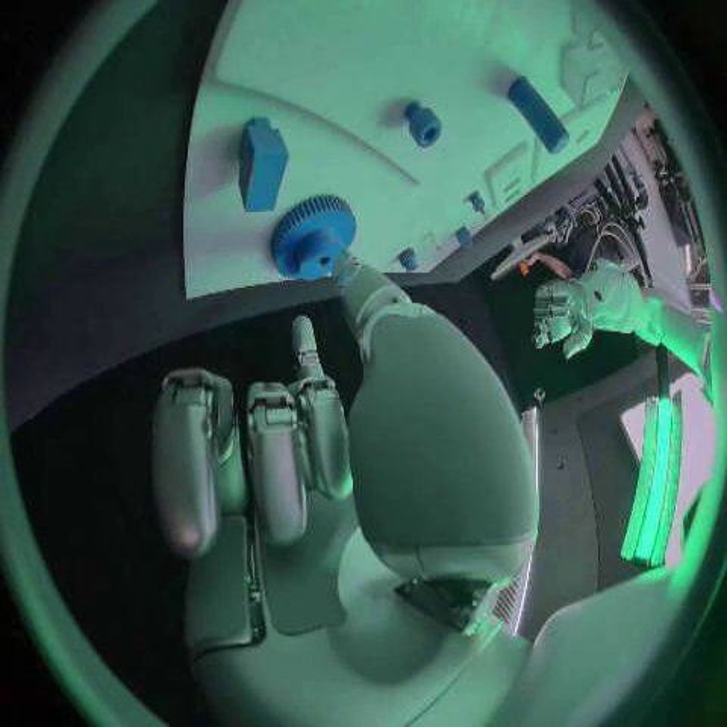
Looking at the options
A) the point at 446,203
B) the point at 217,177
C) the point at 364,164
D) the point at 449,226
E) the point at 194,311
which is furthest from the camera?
the point at 449,226

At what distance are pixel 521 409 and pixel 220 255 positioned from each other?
3335 mm

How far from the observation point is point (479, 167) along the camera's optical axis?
0.434ft

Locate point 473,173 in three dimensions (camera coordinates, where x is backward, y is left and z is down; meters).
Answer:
(-0.139, -0.105, -0.138)

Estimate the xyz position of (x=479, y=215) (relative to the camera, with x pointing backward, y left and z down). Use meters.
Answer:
(-0.233, -0.173, -0.168)

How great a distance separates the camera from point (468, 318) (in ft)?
5.089

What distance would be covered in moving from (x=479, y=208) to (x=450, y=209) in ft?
0.109

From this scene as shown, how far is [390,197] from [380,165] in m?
0.034

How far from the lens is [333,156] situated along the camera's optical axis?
0.274 ft

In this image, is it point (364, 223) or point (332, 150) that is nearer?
point (332, 150)

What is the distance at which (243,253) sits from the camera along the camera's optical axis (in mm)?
111

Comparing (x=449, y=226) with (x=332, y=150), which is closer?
(x=332, y=150)

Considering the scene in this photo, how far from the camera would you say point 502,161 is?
13.0cm

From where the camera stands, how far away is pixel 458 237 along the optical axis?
0.254m

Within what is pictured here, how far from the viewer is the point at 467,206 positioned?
0.198 m

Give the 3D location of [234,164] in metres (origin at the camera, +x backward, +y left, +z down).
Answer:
(-0.062, 0.053, -0.068)

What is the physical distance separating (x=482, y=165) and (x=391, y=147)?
0.372 feet

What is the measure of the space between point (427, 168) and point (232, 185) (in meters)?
0.124

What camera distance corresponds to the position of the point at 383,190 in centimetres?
12.3

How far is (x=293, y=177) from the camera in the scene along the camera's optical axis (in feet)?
0.277

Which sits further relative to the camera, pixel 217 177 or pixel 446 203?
pixel 446 203

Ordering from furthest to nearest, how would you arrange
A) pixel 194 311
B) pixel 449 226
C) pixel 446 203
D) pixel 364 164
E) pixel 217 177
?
1. pixel 449 226
2. pixel 446 203
3. pixel 194 311
4. pixel 364 164
5. pixel 217 177

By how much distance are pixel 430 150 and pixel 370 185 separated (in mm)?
45
